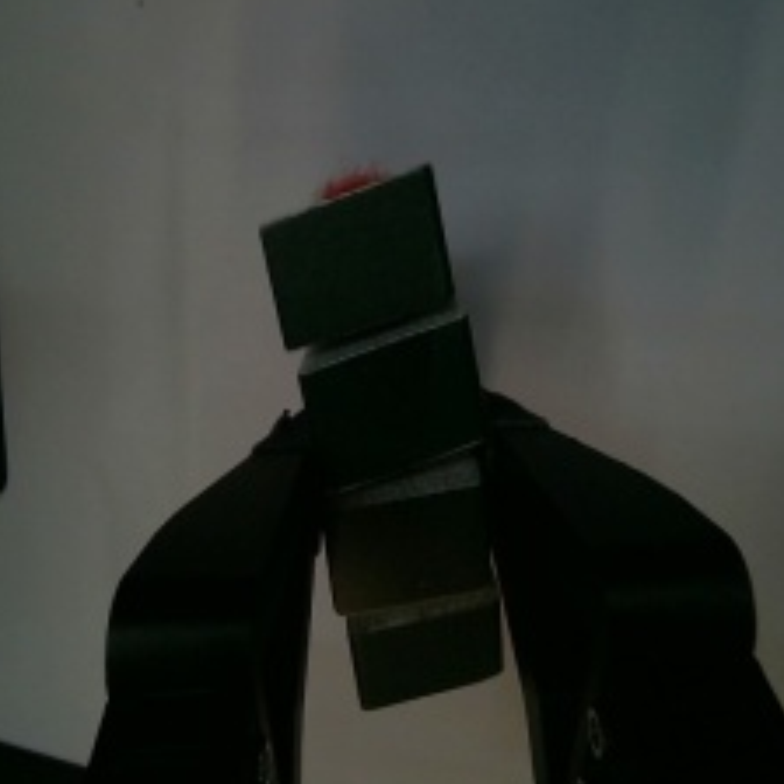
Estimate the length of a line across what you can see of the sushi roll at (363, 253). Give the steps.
Physical span ~ 3.1 cm
Edges: (272, 276), (442, 234)
Span in the image = sqrt((442 - 272)**2 + (276 - 234)**2) = 175 px
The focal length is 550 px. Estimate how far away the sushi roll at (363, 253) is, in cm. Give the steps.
Depth = focal length * physical span / span in the image = 550 * 3.1 / 175 = 9.7 cm
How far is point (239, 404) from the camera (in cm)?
19.6
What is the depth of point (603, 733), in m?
0.074
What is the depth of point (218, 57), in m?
0.183
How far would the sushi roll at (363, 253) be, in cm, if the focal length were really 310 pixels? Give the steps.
Depth = focal length * physical span / span in the image = 310 * 3.1 / 175 = 5.5 cm
